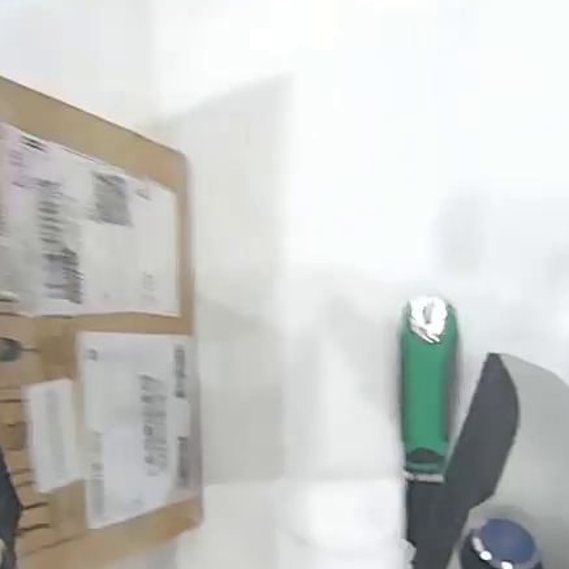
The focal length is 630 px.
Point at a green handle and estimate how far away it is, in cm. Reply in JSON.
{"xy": [430, 349], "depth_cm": 29.5}
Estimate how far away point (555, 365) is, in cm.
29.0
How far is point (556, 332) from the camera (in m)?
0.29
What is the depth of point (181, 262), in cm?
38.7
